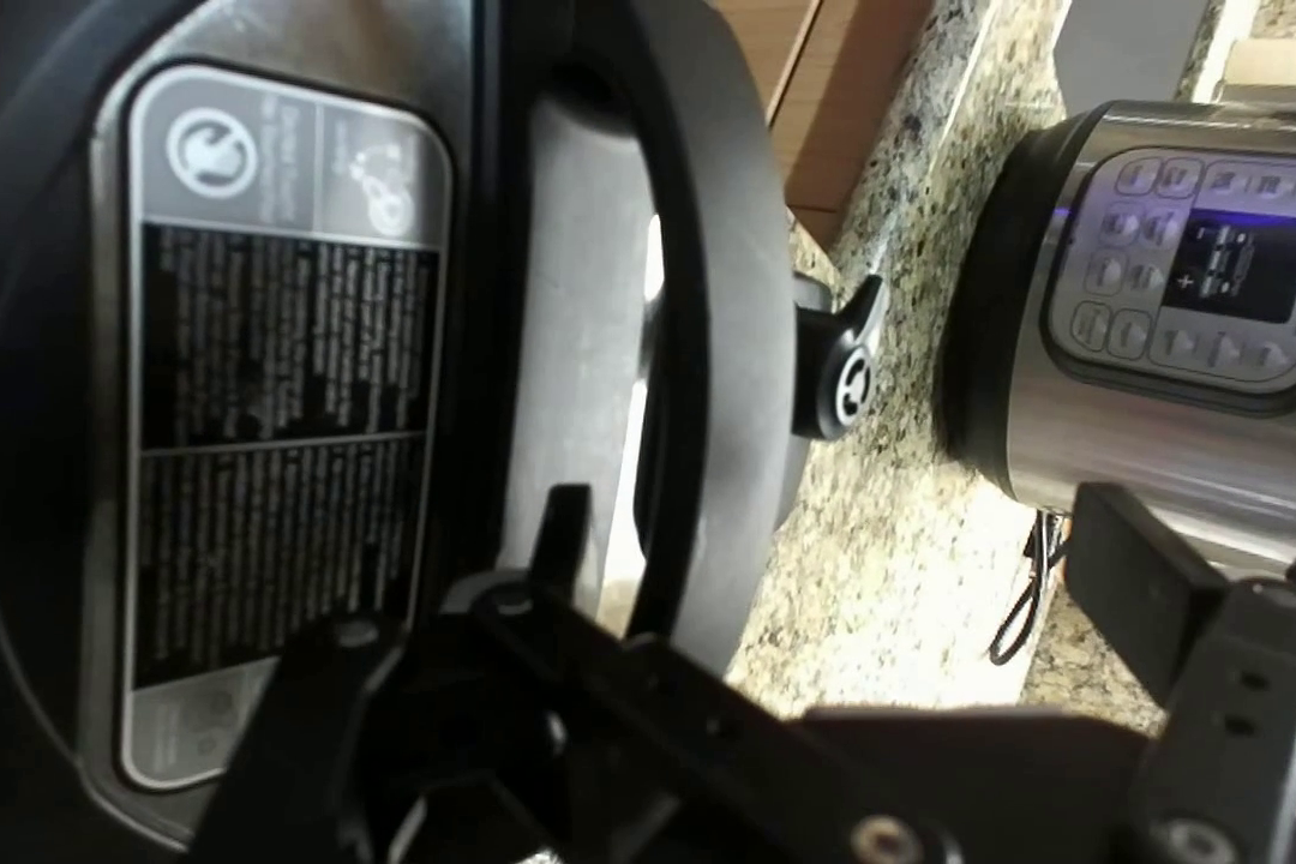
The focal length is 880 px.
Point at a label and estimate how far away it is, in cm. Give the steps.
Location: (292, 181)
Endpoints: (128, 427), (426, 430)
Apparent size = sqrt((426 - 128)^2 + (430 - 427)^2) = 298 px
Real size: about 4.4 cm
Distance = focal length * real size / apparent size = 880 * 4.4 / 298 = 13.0 cm
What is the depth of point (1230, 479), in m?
0.394
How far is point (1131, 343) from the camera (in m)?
0.392
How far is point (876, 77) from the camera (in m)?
0.432
